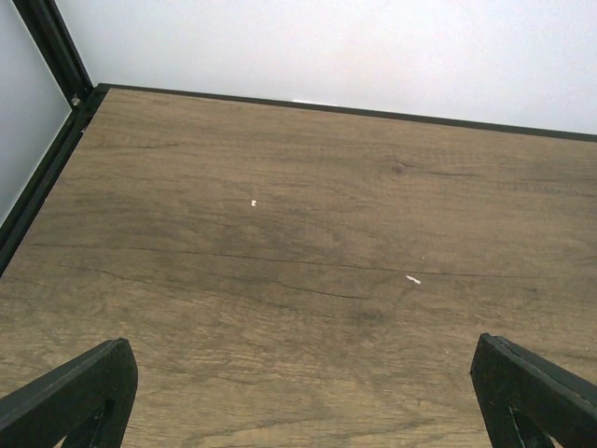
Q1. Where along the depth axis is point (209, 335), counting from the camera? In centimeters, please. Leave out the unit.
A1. 31.4

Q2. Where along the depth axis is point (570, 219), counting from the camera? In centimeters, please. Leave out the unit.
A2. 41.8

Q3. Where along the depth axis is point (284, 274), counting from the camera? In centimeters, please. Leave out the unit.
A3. 35.2

